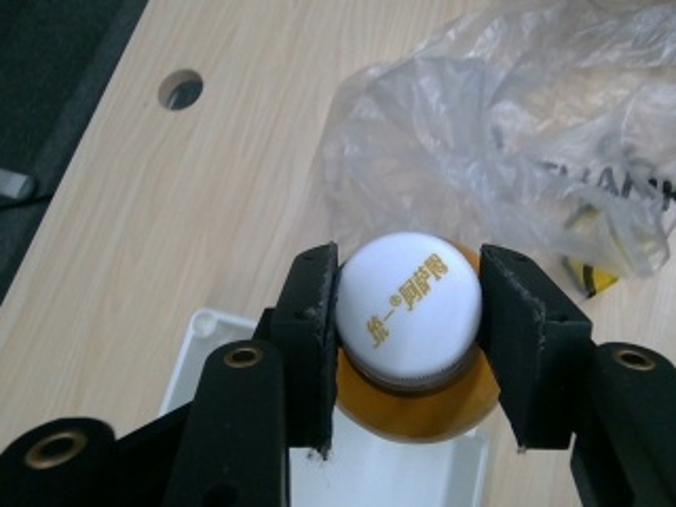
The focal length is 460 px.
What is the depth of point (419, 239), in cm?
9.4
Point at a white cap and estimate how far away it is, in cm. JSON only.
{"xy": [408, 307], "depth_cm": 8.8}
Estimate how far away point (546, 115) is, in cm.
39.7
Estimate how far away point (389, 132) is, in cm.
30.7
